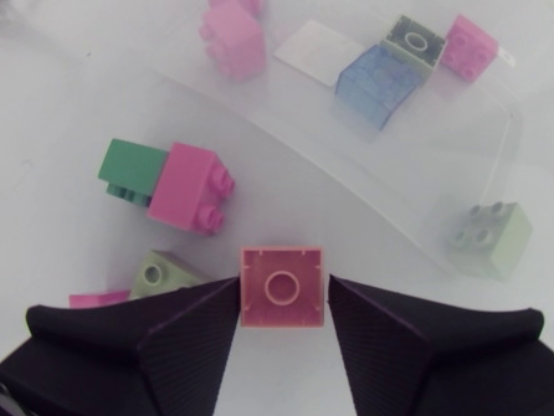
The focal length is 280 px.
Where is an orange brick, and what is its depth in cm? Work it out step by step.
Location: (282, 284)
Edge pixels: (281, 247), (281, 327)
Size in the image = 327 - 247 = 80 px
Real size ≈ 3.6 cm
Distance = focal length · real size / size in the image = 280 · 3.6 / 80 = 12.6 cm
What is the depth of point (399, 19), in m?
0.125
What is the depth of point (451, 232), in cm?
13.0
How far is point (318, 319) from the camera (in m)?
0.116
